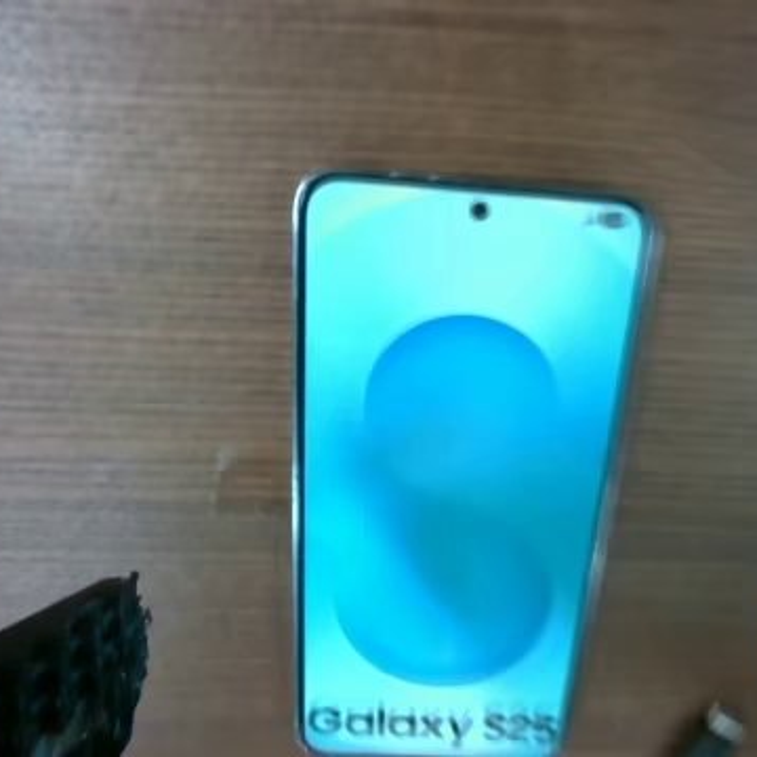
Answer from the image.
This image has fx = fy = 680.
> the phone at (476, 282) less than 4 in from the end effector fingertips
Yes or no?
yes
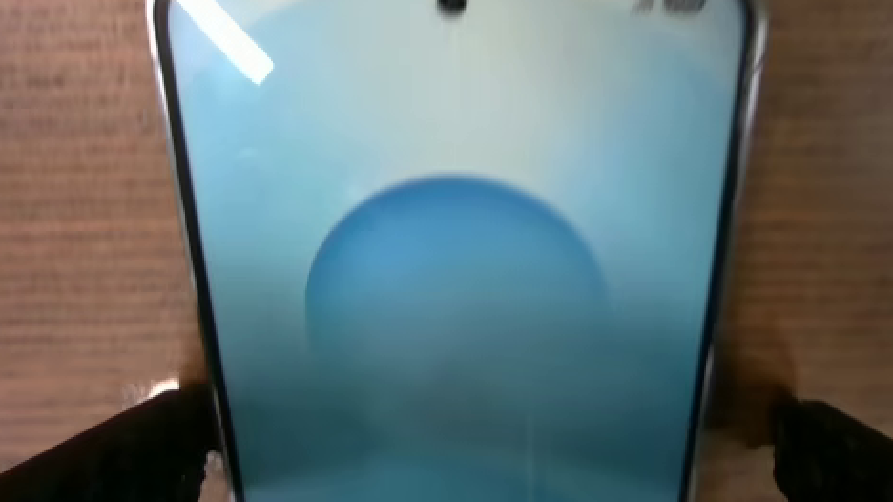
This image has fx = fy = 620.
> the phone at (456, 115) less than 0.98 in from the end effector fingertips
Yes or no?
no
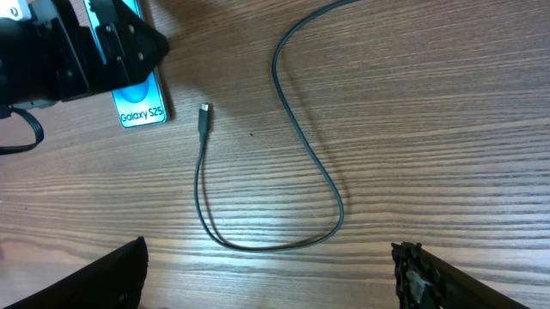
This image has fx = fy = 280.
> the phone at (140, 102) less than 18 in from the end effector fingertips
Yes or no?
yes
